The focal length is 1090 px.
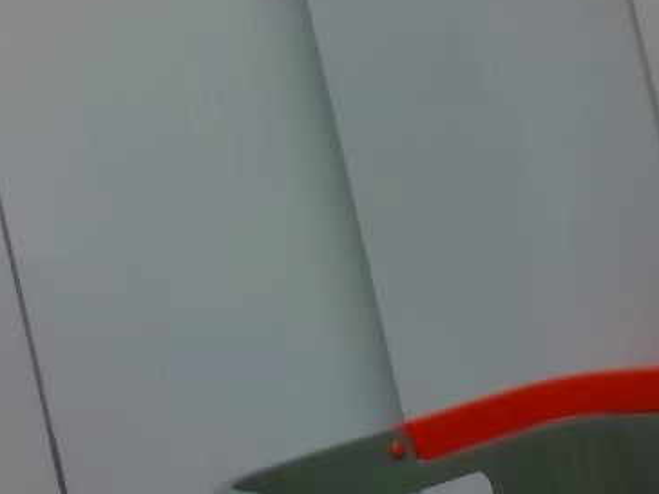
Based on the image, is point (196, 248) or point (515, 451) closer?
point (515, 451)

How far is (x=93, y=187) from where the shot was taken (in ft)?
2.896

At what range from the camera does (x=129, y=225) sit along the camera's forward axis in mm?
892

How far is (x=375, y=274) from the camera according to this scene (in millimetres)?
895

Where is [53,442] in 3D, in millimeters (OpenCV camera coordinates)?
(-215, 152, 852)

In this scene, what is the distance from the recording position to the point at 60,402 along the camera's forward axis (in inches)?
33.70

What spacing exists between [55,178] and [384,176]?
10.34 inches

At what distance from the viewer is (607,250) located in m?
0.650

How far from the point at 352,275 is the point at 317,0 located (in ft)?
0.793

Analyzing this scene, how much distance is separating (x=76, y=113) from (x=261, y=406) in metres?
0.287

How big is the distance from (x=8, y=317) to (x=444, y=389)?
1.116 feet

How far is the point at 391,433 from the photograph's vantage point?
605 mm

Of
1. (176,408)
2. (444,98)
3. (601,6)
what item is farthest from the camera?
(176,408)

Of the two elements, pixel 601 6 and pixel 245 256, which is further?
pixel 245 256

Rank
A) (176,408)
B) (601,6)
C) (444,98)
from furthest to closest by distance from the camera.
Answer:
1. (176,408)
2. (444,98)
3. (601,6)

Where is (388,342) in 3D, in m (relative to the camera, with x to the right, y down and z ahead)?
(0.048, 0.079, 0.899)

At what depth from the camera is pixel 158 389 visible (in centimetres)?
89.0

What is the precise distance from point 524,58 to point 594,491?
0.864 ft

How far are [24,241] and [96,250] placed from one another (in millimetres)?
57

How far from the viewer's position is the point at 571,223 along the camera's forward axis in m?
0.673

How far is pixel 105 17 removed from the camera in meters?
0.900

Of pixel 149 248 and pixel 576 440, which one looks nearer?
pixel 576 440

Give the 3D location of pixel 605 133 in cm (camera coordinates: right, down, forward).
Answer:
(15.8, -6.6, 63.6)
